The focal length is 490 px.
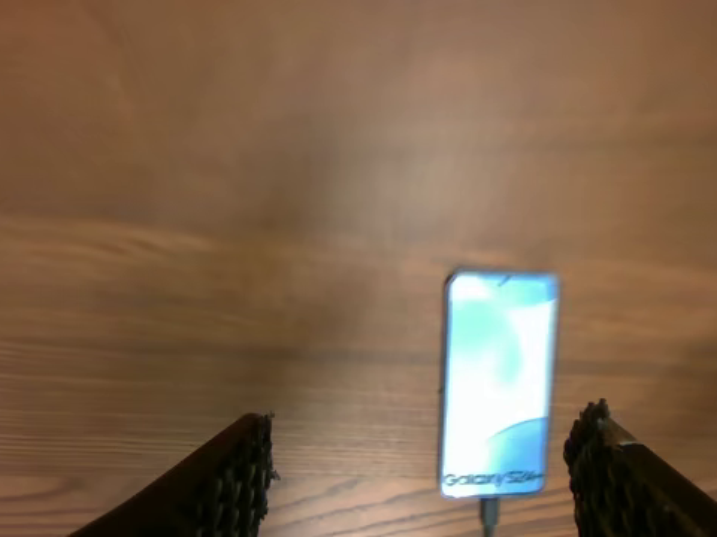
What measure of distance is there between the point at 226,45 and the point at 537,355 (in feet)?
0.928

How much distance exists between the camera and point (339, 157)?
1.028ft

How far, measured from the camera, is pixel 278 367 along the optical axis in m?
0.324

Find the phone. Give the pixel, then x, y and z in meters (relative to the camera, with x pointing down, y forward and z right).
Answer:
[498, 379], at (0.076, 0.324, 0.096)

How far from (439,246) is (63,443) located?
0.271m

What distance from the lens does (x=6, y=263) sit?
0.311m

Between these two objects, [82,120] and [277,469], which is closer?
[82,120]

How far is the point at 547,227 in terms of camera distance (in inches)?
12.73

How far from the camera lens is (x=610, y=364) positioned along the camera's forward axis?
33.5cm

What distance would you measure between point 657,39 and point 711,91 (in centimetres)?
5.5

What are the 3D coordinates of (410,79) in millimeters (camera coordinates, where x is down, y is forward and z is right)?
(-122, 311, 34)

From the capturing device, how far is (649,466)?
0.069m

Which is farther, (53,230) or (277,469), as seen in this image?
(277,469)

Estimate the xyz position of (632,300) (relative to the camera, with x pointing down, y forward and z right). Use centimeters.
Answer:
(2.3, 33.1, 19.8)

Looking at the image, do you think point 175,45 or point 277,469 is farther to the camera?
point 277,469

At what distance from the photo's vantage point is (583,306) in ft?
1.082

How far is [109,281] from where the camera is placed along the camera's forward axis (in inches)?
12.38

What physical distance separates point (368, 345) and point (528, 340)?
0.109 meters
